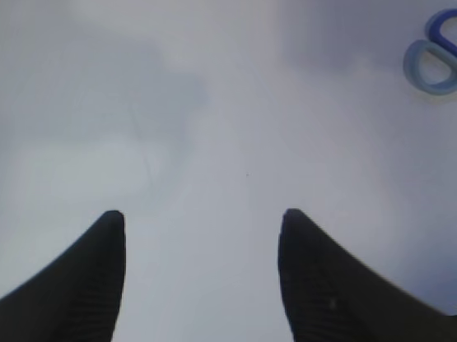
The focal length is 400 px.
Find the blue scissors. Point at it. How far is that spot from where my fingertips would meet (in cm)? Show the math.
Where the fingertips would meet: at (201, 237), depth: about 12.0 cm
Blue scissors: at (439, 46), depth: about 24.1 cm
Ahead = object depth - fingertip depth = 24.1 - 12.0 = 12.1 cm
Right of the fingertips: about 14.3 cm
Down from the fingertips: about -8.2 cm
Total distance = sqrt(ahead^2 + right^2 + down^2) = sqrt(12.1^2 + 14.3^2 + (-8.2)^2) = 20.4 cm
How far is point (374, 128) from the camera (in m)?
0.252
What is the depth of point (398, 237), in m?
0.258
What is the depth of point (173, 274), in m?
0.268
